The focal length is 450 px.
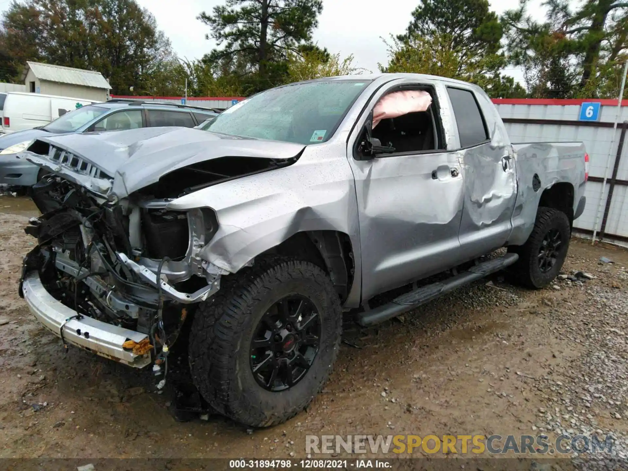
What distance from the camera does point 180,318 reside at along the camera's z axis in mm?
2260

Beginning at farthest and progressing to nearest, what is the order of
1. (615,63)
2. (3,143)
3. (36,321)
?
(615,63)
(3,143)
(36,321)

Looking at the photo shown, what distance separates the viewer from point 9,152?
7445 mm

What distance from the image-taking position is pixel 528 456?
8.19 feet

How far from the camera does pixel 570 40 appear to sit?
2028cm

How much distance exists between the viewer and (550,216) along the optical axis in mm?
4730

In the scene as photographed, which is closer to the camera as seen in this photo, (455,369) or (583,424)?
(583,424)

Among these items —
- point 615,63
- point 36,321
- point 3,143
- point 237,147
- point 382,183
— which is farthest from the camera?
point 615,63

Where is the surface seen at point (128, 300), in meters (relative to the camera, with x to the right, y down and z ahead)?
(-0.95, 0.33, 2.31)

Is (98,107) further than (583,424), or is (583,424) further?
(98,107)

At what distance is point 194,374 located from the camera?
233 cm

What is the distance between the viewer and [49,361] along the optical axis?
3145 millimetres

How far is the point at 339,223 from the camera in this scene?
8.69ft

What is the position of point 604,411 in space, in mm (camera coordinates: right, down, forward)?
(1865, 1128, 2902)

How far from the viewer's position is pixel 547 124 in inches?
314

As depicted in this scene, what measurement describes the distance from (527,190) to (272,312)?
3073mm

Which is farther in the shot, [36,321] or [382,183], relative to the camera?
[36,321]

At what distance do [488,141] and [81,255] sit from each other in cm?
331

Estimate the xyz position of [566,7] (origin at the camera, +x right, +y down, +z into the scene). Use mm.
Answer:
(11959, -10828, 21438)

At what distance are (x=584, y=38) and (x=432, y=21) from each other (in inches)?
394

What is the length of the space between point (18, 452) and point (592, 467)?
301 centimetres

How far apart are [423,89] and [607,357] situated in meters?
2.58

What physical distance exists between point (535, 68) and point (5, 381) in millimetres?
25850
